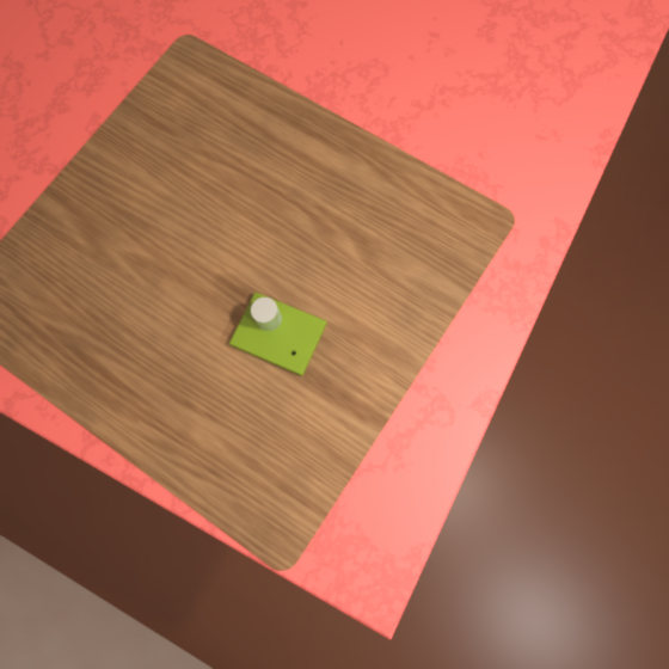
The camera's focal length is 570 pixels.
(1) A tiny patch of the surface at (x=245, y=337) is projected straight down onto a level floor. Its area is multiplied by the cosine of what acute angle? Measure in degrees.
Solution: Approx. 0 deg.
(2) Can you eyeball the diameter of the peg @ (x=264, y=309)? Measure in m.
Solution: Approx. 0.022 m.
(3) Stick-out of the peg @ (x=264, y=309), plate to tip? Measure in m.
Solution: Approx. 0.026 m.
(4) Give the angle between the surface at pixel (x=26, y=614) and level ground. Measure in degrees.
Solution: Approx. 90 deg.
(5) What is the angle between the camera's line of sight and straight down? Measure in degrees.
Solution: Approx. 16 deg.
